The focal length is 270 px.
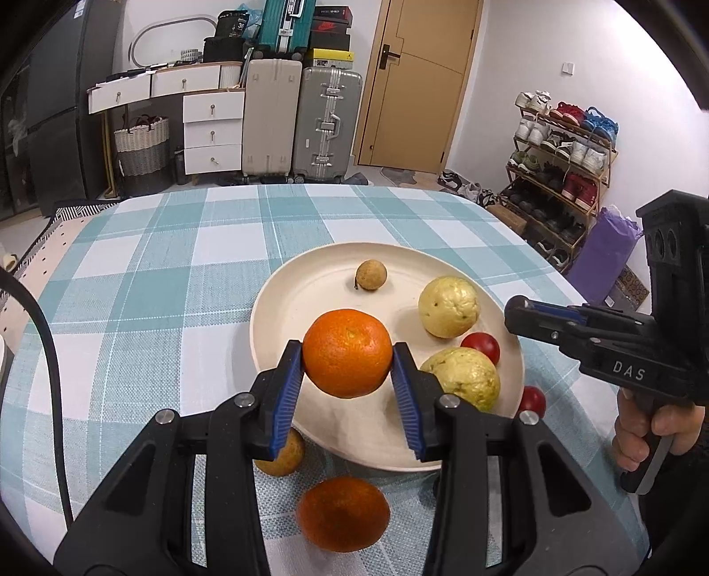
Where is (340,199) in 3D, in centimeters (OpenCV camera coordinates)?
(-1.0, -12.7, 42.7)

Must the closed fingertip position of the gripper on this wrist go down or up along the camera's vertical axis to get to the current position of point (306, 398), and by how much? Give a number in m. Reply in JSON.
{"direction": "down", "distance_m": 0.044}

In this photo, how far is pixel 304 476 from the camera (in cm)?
12.9

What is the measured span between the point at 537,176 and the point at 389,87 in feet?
4.432

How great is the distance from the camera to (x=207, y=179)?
1555mm

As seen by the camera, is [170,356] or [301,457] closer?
[301,457]

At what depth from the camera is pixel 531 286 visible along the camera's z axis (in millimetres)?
328

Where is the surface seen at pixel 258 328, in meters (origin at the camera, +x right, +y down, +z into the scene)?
(-0.061, 0.034, 0.178)

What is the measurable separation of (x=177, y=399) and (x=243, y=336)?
0.074m

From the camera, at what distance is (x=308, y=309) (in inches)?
8.96

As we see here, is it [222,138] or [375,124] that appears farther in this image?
[375,124]

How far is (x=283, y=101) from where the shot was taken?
1318 mm

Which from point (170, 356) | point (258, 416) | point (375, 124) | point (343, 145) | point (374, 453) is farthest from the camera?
point (375, 124)

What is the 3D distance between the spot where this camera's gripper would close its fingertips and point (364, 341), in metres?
0.025

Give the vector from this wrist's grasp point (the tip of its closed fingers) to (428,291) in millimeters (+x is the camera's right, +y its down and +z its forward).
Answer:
(66, -24, 82)

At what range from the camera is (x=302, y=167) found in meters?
1.614

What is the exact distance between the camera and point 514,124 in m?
1.664

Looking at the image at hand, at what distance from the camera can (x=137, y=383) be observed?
144 millimetres

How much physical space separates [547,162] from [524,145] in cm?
25.4

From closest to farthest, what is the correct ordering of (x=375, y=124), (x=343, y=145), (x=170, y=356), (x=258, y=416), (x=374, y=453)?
1. (x=258, y=416)
2. (x=374, y=453)
3. (x=170, y=356)
4. (x=343, y=145)
5. (x=375, y=124)

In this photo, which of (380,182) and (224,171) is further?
(380,182)

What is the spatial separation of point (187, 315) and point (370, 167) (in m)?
2.361

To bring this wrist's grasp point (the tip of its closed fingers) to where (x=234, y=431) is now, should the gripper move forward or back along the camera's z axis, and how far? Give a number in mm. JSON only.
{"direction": "back", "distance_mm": 70}

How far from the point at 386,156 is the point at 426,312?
2.365 m

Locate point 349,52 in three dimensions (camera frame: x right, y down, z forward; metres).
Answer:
(0.014, -1.451, 1.307)

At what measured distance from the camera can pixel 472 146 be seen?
2.182 meters

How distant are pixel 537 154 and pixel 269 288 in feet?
6.987
